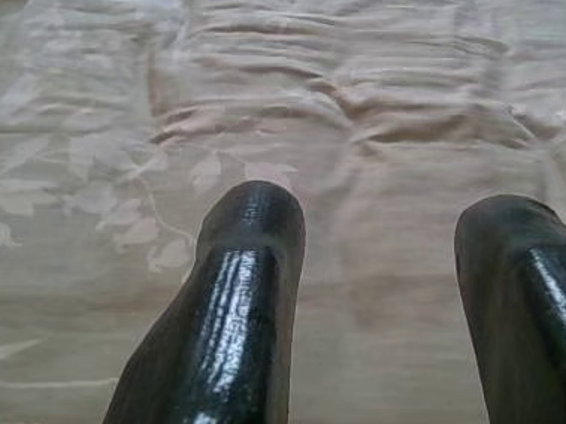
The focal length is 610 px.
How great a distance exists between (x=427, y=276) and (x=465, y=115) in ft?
0.518

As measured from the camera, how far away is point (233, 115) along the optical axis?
45.1cm

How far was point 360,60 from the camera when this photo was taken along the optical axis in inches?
19.71

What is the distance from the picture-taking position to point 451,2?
0.561 m

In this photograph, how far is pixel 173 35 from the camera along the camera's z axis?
1.708 ft

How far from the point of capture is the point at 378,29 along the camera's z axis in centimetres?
53.1

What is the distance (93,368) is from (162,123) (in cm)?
19.0

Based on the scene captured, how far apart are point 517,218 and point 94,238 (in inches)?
12.99

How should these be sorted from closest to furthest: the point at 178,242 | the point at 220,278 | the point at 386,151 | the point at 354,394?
1. the point at 220,278
2. the point at 354,394
3. the point at 178,242
4. the point at 386,151

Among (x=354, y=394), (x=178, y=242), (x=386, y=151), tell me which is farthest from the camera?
(x=386, y=151)

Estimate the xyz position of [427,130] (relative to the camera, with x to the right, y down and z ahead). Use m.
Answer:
(0.108, -0.061, 0.443)

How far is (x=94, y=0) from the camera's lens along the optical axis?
1.804 ft

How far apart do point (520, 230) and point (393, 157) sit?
35.2 centimetres

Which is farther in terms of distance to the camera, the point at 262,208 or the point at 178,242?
the point at 178,242

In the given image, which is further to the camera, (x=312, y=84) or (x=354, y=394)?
(x=312, y=84)

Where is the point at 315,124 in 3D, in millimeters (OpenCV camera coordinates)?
(24, -65, 447)

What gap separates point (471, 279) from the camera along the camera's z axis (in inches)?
3.69

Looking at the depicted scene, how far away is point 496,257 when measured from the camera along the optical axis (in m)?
0.080

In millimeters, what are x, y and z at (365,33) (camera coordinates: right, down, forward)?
(73, -159, 527)

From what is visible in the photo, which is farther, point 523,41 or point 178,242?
point 523,41

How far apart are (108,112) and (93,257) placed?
5.19 inches

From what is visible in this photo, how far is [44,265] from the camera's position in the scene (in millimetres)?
365

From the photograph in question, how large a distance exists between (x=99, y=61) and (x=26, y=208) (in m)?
0.156
